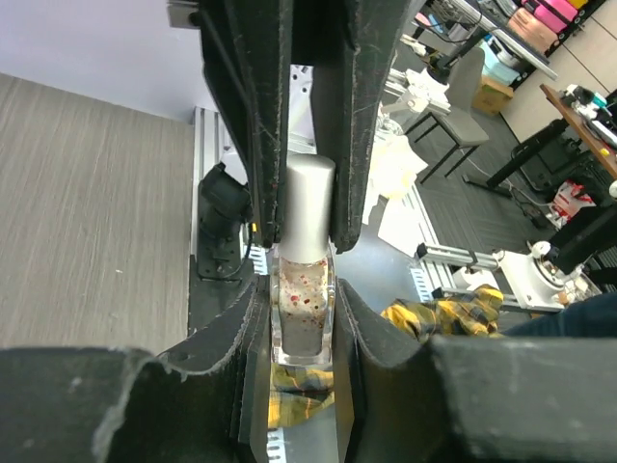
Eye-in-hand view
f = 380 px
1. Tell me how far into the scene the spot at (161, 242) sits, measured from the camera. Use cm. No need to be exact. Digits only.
58
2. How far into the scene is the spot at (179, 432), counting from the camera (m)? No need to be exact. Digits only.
0.05
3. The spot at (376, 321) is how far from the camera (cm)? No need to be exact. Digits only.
10
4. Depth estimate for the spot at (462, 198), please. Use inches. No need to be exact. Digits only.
116
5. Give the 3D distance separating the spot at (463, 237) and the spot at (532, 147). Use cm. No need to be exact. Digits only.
132
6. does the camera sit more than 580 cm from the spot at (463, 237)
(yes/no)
no
